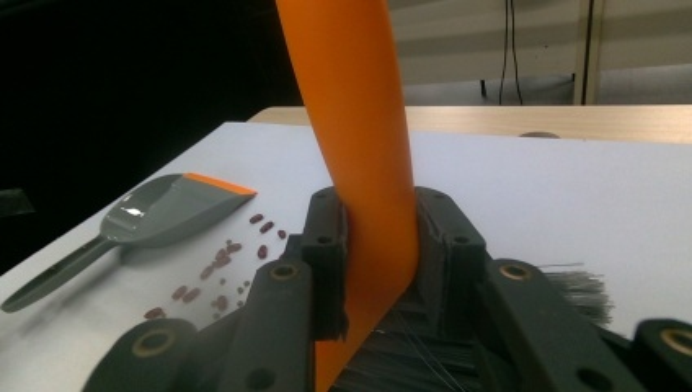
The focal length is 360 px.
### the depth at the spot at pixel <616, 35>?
~1120 millimeters

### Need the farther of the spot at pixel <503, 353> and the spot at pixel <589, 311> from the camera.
the spot at pixel <589, 311>

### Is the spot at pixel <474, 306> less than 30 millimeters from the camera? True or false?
false

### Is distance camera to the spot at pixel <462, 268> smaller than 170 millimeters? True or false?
true

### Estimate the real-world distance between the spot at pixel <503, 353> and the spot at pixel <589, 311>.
~190 millimeters

